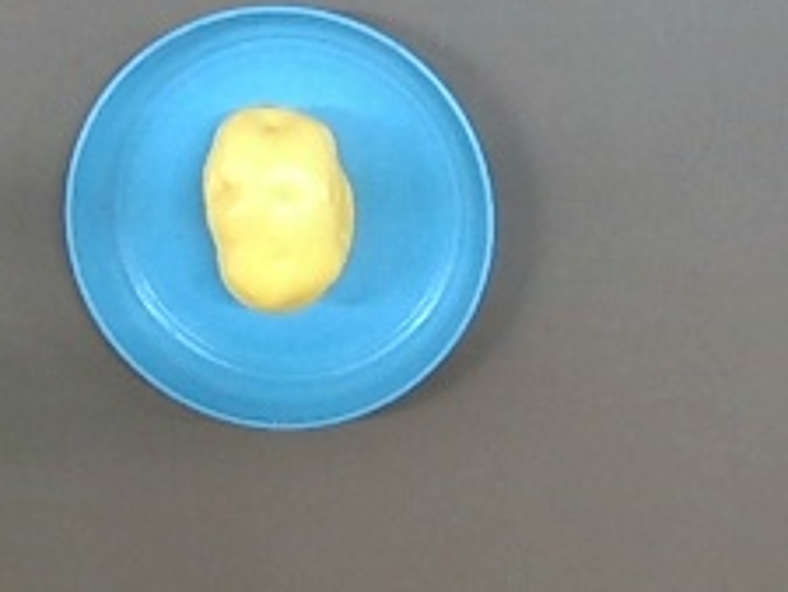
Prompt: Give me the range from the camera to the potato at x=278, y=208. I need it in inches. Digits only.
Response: 22.8

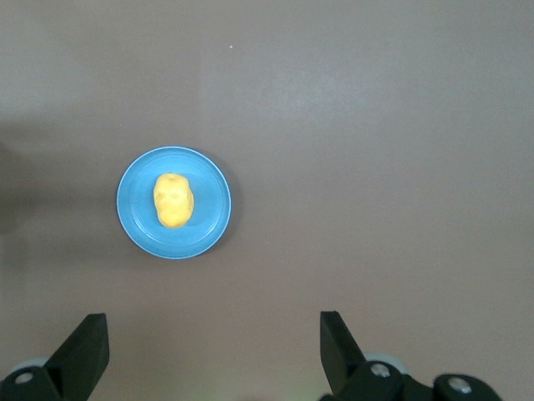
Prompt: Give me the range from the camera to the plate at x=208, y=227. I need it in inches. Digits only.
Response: 25.0

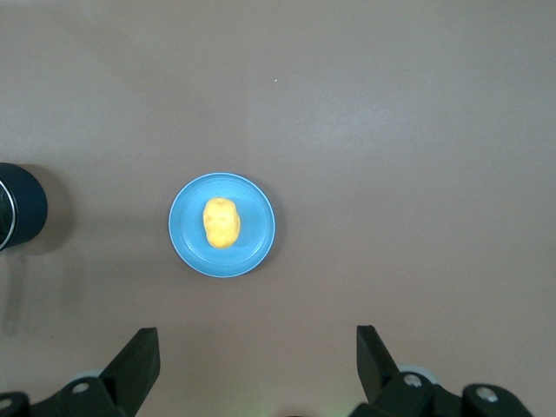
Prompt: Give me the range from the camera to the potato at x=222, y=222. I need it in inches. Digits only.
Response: 22.8

